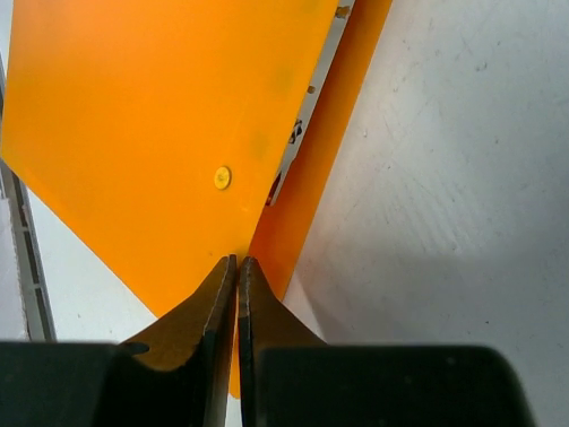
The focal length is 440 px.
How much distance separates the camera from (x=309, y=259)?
16.0 centimetres

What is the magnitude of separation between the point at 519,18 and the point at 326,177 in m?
0.071

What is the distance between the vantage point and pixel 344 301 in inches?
5.95

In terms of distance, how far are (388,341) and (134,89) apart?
0.150 meters

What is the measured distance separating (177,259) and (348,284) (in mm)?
72

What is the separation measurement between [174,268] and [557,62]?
14.4 centimetres

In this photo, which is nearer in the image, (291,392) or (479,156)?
(291,392)

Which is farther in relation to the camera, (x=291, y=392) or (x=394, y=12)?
(x=394, y=12)

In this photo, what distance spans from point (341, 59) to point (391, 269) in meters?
0.071

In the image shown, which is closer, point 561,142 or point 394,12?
point 561,142

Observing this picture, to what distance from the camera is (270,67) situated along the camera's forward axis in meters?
0.143

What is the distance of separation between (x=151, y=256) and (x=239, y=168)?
0.223 ft

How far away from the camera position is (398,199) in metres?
0.139

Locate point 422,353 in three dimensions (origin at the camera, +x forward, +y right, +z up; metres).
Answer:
(0.034, 0.011, -0.011)

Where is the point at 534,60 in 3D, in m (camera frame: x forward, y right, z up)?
(0.117, 0.064, 0.039)

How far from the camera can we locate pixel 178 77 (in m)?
0.175

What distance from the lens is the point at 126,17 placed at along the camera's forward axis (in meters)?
0.200

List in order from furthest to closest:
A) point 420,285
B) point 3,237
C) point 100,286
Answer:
1. point 3,237
2. point 100,286
3. point 420,285

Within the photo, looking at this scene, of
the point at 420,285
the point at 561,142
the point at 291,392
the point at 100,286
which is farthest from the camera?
the point at 100,286

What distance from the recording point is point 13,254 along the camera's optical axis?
336mm

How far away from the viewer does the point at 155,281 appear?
19.1 centimetres

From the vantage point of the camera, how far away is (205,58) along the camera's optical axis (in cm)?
16.4

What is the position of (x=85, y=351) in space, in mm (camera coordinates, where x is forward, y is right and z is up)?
(33, -15, -11)
